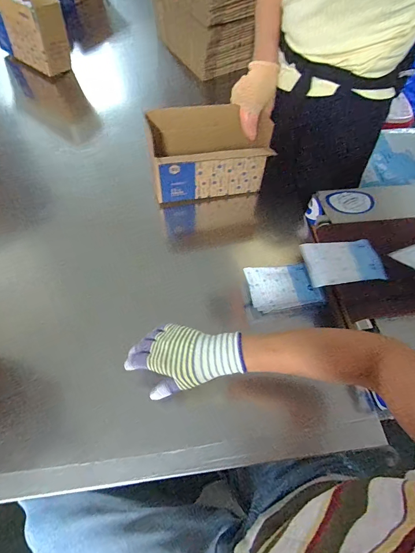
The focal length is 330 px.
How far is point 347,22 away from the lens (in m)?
0.52

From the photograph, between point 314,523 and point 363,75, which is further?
point 363,75

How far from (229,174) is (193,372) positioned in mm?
459

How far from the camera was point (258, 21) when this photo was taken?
2.170 ft

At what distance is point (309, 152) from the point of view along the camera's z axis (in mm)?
699

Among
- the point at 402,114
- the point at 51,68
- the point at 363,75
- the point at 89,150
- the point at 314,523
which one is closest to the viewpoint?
the point at 314,523

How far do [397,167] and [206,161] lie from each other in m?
0.96

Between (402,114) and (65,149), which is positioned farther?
(402,114)

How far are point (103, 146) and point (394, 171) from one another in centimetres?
113.0

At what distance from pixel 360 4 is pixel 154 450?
4.847 ft

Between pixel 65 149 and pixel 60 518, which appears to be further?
pixel 65 149

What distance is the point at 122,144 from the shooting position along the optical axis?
1.18 metres

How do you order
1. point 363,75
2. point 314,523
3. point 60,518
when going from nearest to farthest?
point 314,523, point 60,518, point 363,75

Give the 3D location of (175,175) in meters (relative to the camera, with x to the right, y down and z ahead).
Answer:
(-0.068, -0.213, 0.687)

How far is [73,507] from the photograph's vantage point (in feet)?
1.53

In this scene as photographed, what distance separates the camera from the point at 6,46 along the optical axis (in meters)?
1.02

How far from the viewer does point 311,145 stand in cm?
69.0

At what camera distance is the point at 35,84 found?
1.07m

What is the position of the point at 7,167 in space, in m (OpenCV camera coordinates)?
(-0.760, -0.414, 1.236)

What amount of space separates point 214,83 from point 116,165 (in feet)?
1.52

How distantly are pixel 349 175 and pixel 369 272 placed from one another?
0.920 ft

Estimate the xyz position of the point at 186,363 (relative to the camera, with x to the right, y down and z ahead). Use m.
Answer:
(-0.028, 0.118, 0.438)

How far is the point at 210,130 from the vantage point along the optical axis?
715mm
